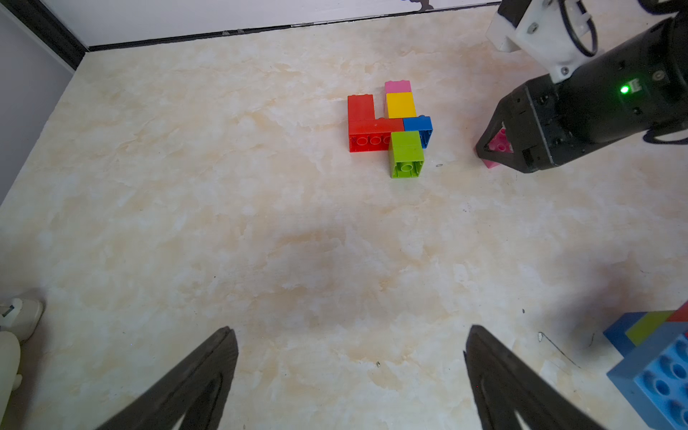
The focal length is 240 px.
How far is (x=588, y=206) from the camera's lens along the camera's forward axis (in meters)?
0.257

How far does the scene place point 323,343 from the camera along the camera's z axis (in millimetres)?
216

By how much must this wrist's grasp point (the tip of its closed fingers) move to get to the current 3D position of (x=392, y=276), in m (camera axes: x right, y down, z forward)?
(0.045, 0.014, 0.142)

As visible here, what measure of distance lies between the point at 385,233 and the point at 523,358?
0.153 m

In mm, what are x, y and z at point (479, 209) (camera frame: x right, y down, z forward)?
(144, 3, 262)

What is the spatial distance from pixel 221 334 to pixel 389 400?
6.79 inches

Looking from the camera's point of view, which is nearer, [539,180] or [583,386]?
[583,386]

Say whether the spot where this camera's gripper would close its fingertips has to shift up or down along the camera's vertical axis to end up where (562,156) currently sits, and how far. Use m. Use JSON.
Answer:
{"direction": "up", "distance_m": 0.086}

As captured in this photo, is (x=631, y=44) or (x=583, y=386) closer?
(x=631, y=44)

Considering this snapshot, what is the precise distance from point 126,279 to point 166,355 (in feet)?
0.297

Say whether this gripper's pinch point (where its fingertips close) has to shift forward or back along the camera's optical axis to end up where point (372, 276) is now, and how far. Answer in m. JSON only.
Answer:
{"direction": "forward", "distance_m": 0.143}

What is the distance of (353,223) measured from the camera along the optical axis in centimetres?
26.2

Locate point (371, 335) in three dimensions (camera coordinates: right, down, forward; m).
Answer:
(0.022, 0.109, 0.217)

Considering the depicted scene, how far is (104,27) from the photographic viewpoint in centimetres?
41.5

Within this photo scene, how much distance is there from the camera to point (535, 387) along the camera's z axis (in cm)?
6.5

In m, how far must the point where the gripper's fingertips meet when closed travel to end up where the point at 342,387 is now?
0.142

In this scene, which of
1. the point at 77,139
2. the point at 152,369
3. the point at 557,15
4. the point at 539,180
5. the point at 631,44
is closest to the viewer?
the point at 631,44

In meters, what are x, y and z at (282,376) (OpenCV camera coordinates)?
(-0.056, 0.138, 0.208)

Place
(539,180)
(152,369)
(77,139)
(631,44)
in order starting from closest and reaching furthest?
(631,44)
(152,369)
(539,180)
(77,139)

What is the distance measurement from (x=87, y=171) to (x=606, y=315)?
587 mm

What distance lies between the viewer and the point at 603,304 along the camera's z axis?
0.717 feet

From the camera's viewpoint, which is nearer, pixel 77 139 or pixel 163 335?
pixel 163 335

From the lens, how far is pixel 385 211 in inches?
10.45

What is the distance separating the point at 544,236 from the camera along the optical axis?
0.247m

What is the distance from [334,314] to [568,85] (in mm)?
259

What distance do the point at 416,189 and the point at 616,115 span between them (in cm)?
15.7

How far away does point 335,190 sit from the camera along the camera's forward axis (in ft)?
0.917
